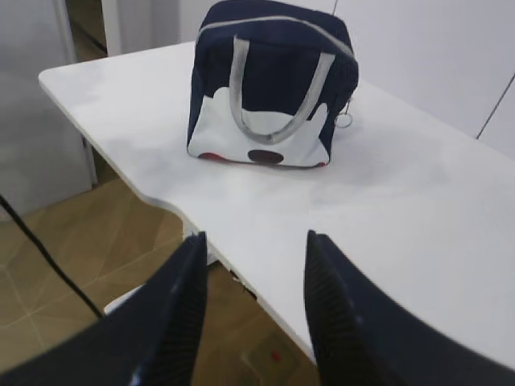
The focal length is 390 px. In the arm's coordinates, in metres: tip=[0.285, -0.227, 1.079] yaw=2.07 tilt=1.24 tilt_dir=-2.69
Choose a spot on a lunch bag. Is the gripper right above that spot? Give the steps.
Lunch bag: pixel (269, 80)
Spot straight below the gripper: below the picture
Error right in the picture ≈ 0.050 m
Error up in the picture ≈ 0.388 m
Picture right, in the arm's axes = (cos(yaw), sin(yaw)) = (cos(2.07), sin(2.07)) = (-0.479, 0.878)
Picture up, in the arm's axes = (-sin(yaw), cos(yaw)) = (-0.878, -0.479)
Move = error right × picture right + error up × picture up = 0.050 × (-0.479, 0.878) + 0.388 × (-0.878, -0.479) = (-0.365, -0.142) m
Target = tip + move = (0.285, -0.227) + (-0.365, -0.142) = (-0.080, -0.369) m
Distance to move = √((-0.365)² + (-0.142)²) = 0.392 m
Lined up (within 0.02 m)? 0.392 ≥ 0.02, so no
